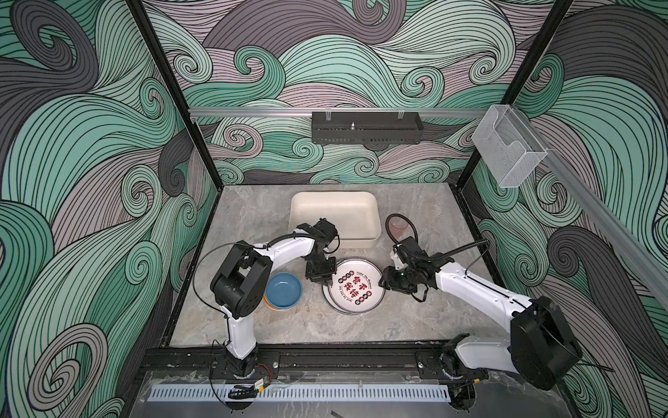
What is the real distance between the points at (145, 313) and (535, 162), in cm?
129.5
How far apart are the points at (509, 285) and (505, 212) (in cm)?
27.6
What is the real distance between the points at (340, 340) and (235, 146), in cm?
89.0
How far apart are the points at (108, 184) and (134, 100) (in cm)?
26.8
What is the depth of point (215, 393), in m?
0.705
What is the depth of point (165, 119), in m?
0.887
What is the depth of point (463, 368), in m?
0.633
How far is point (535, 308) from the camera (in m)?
0.456
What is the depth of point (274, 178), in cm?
124.6
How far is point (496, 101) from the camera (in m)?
0.973
